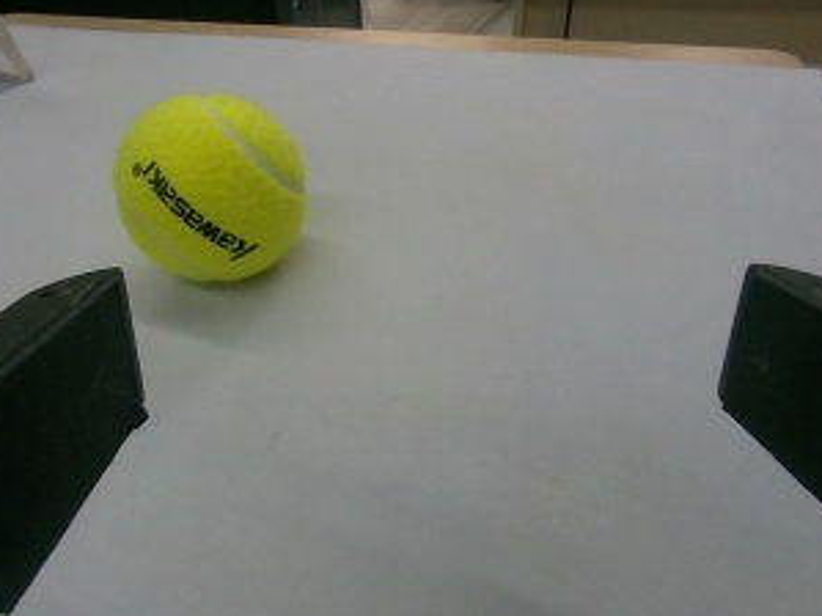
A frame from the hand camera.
The real width of the ball at pixel (210, 185) is roughly 6.0 centimetres.
From the viewpoint of this photo, the ball at pixel (210, 185) is 18.5 centimetres away.
